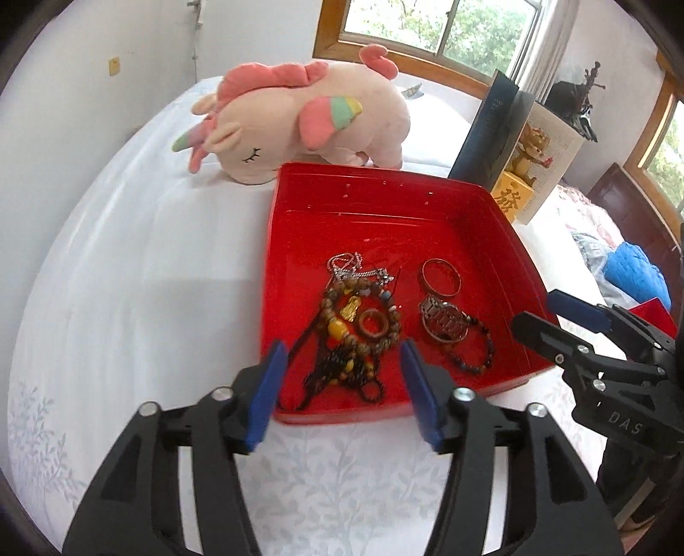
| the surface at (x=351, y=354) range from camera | 19.6 centimeters. |
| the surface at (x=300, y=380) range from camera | 19.1 centimeters. |
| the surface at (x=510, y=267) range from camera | 24.9 centimeters. |
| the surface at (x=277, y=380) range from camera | 9.9 centimeters. |
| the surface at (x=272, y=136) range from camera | 24.7 centimeters. |
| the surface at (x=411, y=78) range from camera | 133.3 centimeters. |
